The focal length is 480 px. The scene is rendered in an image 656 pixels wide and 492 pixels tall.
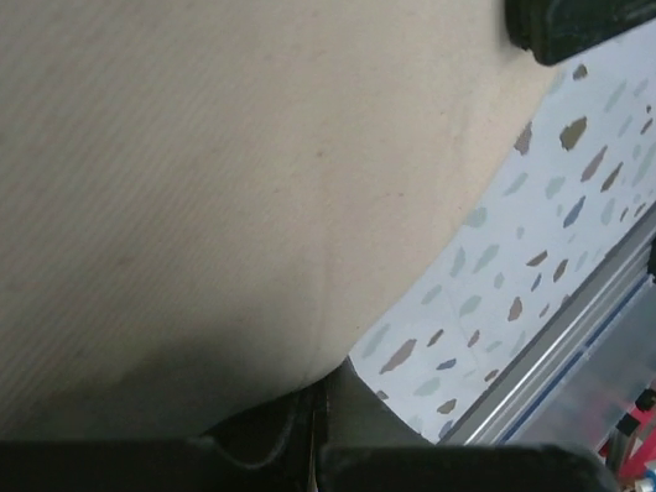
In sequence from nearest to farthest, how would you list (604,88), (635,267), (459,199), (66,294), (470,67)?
(66,294) → (470,67) → (459,199) → (604,88) → (635,267)

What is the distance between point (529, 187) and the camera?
0.201m

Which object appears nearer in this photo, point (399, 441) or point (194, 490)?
point (194, 490)

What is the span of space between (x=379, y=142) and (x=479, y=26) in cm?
2.6

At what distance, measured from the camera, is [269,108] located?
0.068 metres

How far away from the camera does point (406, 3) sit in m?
0.072

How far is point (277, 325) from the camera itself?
0.089 metres

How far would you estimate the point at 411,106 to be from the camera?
82 millimetres

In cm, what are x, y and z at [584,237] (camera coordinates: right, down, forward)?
(14.9, -0.5, 27.1)

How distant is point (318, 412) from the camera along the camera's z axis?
0.087 m

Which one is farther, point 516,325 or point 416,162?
point 516,325

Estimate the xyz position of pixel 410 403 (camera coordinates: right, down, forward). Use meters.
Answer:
(0.041, 0.078, 0.236)

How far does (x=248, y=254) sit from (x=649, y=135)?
0.873 feet

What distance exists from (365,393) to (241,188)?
0.158ft

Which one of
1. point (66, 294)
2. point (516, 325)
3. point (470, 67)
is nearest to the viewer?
point (66, 294)

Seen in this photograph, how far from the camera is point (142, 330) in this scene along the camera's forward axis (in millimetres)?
72

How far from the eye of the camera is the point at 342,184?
0.270ft

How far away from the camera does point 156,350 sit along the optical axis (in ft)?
0.247

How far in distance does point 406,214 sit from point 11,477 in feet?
0.252

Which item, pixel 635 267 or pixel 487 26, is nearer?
pixel 487 26

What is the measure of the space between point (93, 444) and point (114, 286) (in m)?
0.035

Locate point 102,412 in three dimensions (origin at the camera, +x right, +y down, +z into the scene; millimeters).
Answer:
(-34, 25, 74)

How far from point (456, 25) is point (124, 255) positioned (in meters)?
0.062
